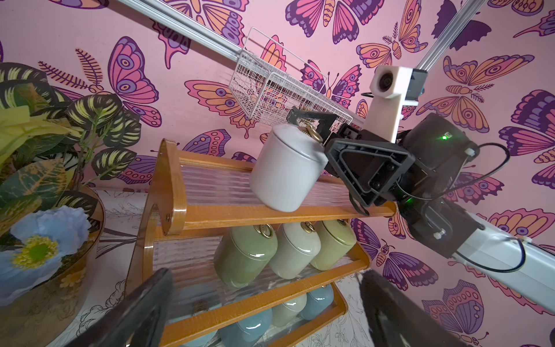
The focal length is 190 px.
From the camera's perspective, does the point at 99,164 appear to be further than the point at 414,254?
No

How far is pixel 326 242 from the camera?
0.365 metres

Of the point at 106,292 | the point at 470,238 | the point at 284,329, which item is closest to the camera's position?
the point at 470,238

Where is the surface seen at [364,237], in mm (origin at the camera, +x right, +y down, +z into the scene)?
(424, 277, 855)

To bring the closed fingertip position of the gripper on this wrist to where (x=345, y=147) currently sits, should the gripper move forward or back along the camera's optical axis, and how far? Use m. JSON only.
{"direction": "forward", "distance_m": 0.084}

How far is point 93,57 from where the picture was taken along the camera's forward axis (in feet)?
1.152

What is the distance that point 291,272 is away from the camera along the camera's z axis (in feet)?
1.061

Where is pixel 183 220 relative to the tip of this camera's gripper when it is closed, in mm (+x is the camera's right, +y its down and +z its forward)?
(-68, -13, 59)

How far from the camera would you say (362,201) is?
19.7cm

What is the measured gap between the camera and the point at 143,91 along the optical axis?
418 mm

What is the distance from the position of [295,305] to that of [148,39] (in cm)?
55.5

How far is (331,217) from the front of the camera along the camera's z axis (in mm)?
292

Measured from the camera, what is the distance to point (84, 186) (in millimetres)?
276

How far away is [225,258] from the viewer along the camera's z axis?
26.7cm

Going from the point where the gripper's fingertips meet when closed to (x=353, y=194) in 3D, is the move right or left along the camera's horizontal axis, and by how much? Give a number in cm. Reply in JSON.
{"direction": "right", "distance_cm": 8.7}

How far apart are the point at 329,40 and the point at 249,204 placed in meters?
0.525

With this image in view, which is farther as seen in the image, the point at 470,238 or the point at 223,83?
the point at 223,83

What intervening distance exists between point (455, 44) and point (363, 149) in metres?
0.824

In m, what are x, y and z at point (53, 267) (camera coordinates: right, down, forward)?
(-0.167, 0.071, 0.150)

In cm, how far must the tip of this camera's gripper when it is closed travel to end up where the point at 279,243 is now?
22.8

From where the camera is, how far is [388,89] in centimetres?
21.9

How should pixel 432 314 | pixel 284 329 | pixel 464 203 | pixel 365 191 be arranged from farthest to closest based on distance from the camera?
pixel 432 314, pixel 464 203, pixel 284 329, pixel 365 191

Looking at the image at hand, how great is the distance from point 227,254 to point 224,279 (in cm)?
4.2

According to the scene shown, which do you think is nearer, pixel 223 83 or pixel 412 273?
pixel 223 83

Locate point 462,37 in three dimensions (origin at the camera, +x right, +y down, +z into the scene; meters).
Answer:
(0.653, -0.416, 0.649)

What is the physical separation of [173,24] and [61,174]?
0.930 ft

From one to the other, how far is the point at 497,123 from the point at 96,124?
0.958 m
